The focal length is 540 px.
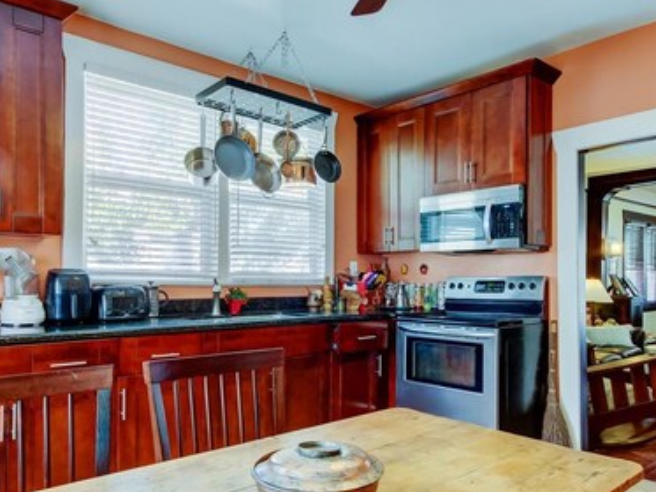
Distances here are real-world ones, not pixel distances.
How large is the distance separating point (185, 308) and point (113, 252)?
568mm

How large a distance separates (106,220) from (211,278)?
0.78 m

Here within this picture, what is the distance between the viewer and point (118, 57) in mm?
3097

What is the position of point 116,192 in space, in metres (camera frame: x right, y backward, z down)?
(-1.25, -3.10, -0.31)

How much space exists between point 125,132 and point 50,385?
7.17 feet

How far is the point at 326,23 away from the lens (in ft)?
10.1

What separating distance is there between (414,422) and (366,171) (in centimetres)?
308

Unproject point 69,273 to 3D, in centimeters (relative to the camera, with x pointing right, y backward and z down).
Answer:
(-134, -271, 14)

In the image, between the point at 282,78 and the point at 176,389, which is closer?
the point at 176,389

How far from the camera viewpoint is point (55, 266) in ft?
9.33

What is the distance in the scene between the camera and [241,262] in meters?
3.69

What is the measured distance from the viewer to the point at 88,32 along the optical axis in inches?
118

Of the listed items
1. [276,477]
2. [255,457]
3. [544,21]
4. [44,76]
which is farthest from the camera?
[544,21]

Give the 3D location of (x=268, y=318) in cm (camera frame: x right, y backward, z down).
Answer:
(-34, -302, 42)

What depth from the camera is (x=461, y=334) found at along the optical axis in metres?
3.15

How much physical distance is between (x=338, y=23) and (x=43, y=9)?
154 cm

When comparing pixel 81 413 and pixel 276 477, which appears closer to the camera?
pixel 276 477

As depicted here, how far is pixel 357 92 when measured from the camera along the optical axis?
4294mm

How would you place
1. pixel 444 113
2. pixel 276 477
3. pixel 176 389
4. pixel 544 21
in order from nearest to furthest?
pixel 276 477 → pixel 176 389 → pixel 544 21 → pixel 444 113

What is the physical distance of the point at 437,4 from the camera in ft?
9.54

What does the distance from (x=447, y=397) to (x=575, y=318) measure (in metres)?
0.95

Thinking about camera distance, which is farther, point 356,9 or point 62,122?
point 62,122

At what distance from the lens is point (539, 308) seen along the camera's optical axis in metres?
3.50
